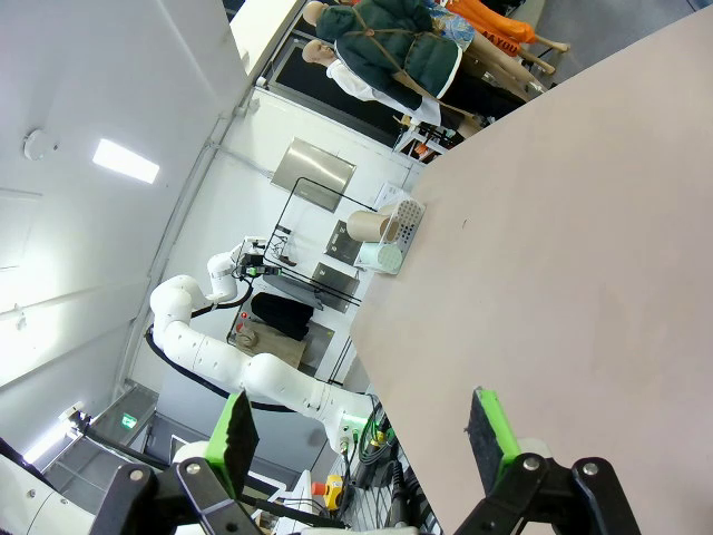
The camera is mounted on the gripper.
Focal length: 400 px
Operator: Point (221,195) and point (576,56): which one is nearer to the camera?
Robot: Point (576,56).
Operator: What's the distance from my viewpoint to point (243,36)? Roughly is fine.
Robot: About 361 cm.
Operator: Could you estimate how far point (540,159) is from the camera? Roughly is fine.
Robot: About 51 cm.
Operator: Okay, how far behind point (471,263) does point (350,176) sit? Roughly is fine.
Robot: About 352 cm.
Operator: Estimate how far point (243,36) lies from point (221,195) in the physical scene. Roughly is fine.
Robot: About 174 cm.
